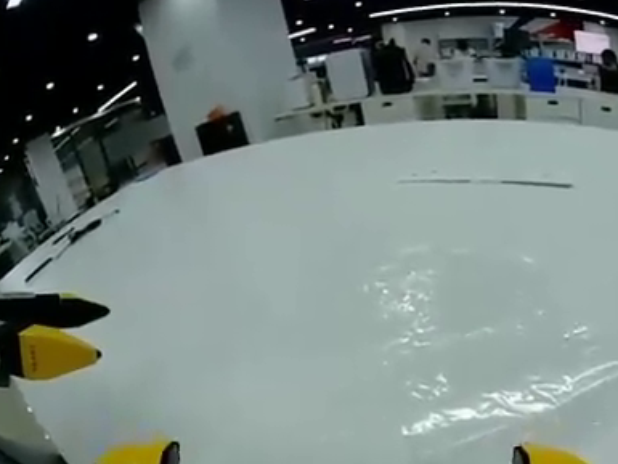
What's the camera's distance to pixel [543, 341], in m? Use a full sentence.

The depth of pixel [543, 341] is 0.20 m.

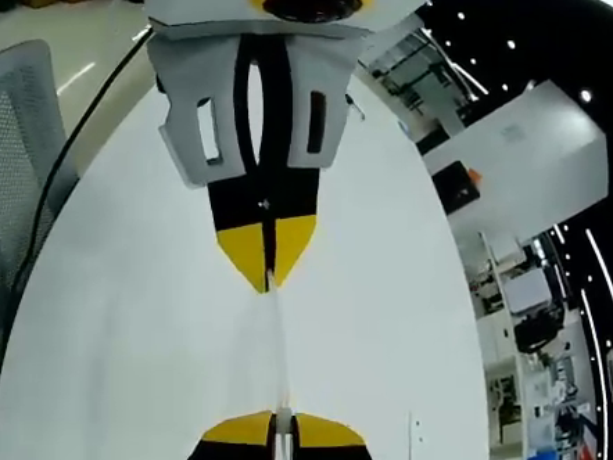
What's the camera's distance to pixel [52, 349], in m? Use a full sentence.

The depth of pixel [52, 349] is 0.16 m.

